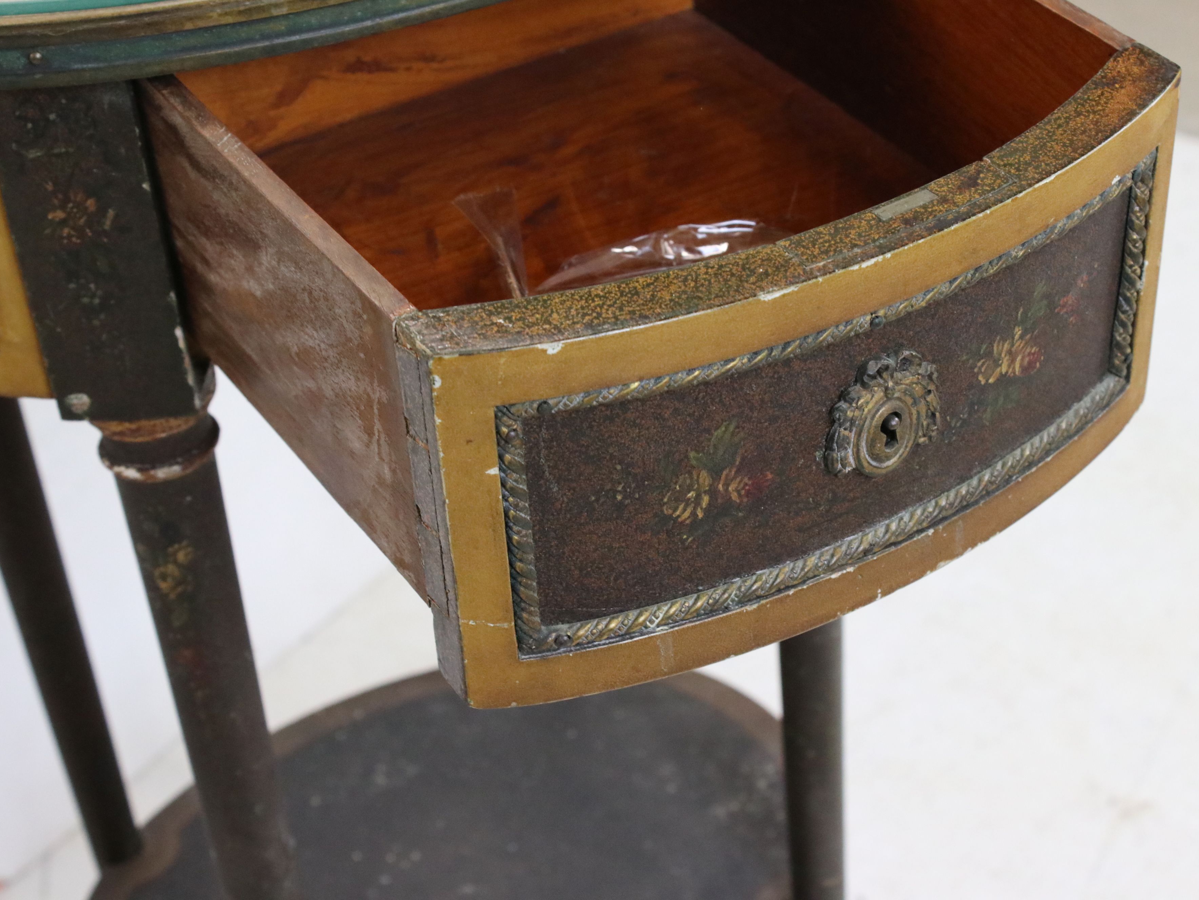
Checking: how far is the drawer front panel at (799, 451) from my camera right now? I'd say 94.9 centimeters.
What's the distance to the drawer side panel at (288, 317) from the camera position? Looks like 96.8 centimeters.
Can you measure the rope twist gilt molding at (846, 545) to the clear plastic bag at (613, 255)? I'd say 23.3 centimeters.
